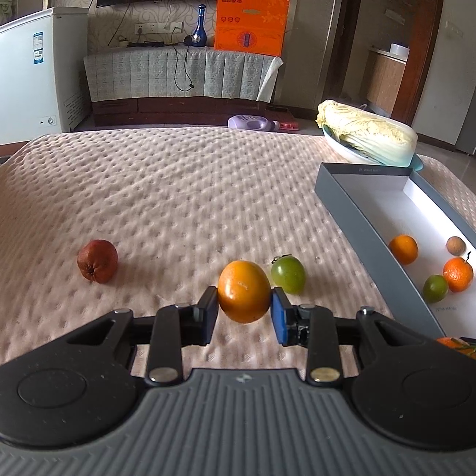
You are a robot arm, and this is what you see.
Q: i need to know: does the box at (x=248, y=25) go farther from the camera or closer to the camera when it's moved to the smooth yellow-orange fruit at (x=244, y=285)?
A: closer
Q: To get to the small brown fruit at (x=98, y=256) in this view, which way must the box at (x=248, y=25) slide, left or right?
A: left
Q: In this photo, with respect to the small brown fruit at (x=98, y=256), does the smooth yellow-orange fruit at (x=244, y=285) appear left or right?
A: right
